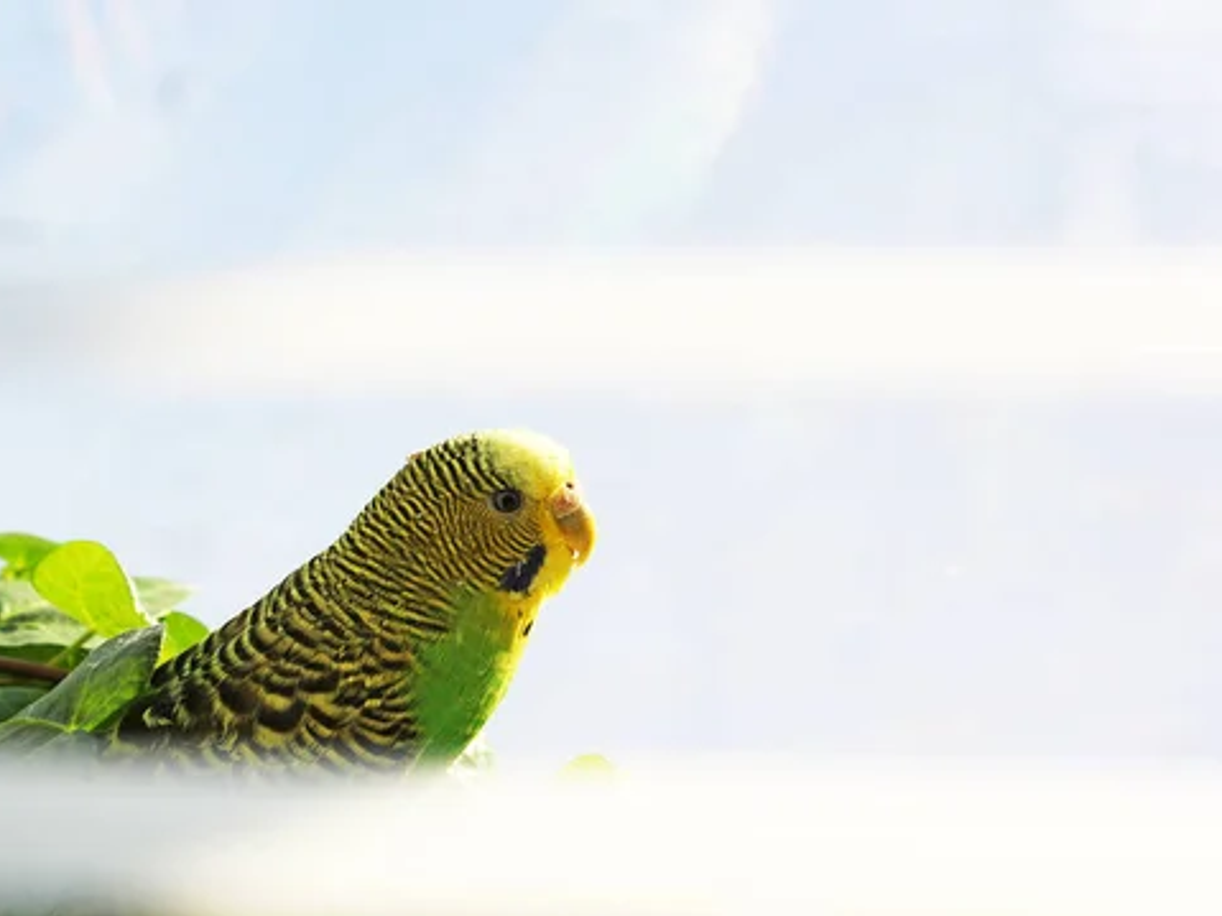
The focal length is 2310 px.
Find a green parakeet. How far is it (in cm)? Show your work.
Pixel: (383, 621)
Endpoints: (190, 759), (577, 483)
Size in the image = √((577 - 190)² + (759 - 483)²) = 475 px
Real size ≈ 7.2 cm
Distance = focal length · real size / size in the image = 2310 · 7.2 / 475 = 35.0 cm
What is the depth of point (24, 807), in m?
0.304
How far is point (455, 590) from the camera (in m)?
0.357
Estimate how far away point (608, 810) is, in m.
0.319
